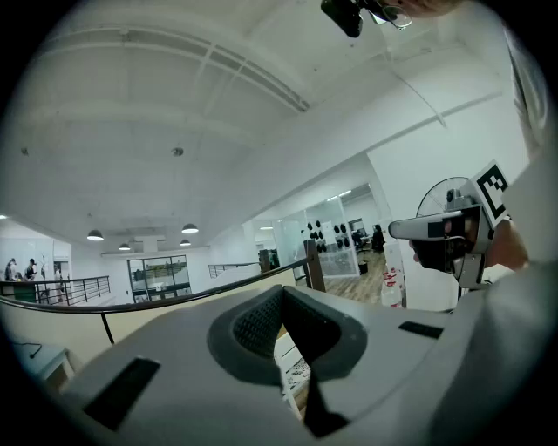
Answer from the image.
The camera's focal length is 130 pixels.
The camera sees point (207, 143) at a depth of 2.3 metres.
Between point (361, 116) and point (343, 294), the more distant from the lens is point (343, 294).
Looking through the camera, point (237, 120) is about 2.1 metres away.
